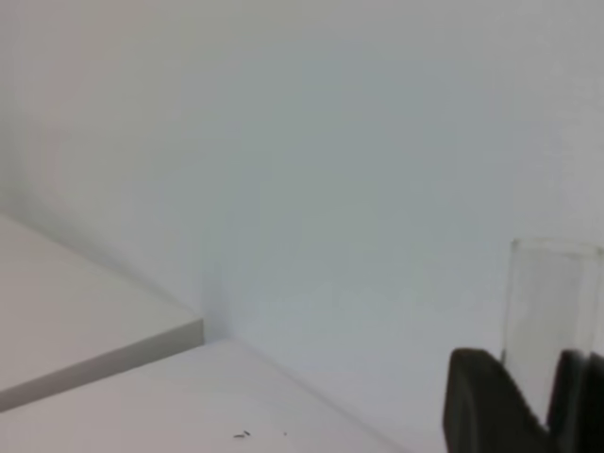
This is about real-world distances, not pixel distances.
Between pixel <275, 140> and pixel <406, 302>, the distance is 14.2 centimeters.
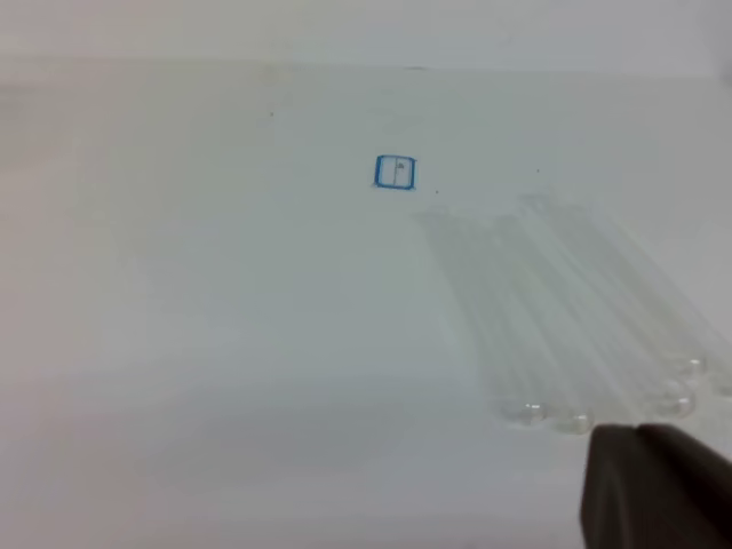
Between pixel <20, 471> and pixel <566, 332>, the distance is 19.8 centimeters.
